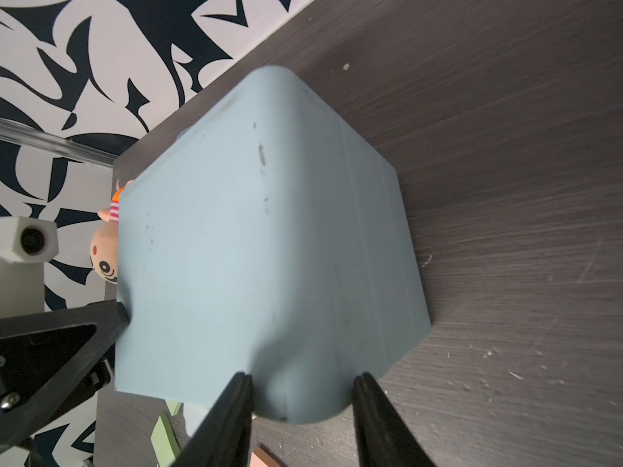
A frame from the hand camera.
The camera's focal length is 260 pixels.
Hey, which is nearer the camera, the point at 541,187 or the point at 64,327?
A: the point at 64,327
B: the point at 541,187
=> A
Which one's nearer, the point at 501,245 or the point at 6,446?
A: the point at 6,446
B: the point at 501,245
=> A
Determine whether the point at 97,385 is positioned farther from the camera than the point at 175,198.
A: No
B: Yes
=> B
From this vantage point, how far off is the point at 68,227?
A: 31.5 cm
B: 147.7 cm
C: 68.3 cm
D: 319.5 cm
=> C
Between the point at 6,446 and the point at 64,327, what's the distance?
A: 3.4 cm
B: 5.5 cm
=> B
Roughly how far is the point at 541,187 from the point at 501,245 in the actual scene?
A: 2.2 cm
B: 4.4 cm
=> B
